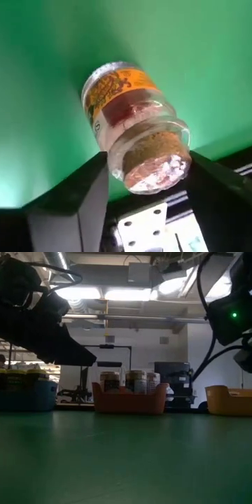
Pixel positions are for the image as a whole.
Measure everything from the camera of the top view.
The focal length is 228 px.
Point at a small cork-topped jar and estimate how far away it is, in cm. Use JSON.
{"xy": [132, 133], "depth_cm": 9.4}
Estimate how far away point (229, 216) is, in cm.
6.9
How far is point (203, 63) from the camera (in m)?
0.145
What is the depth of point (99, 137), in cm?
10.9
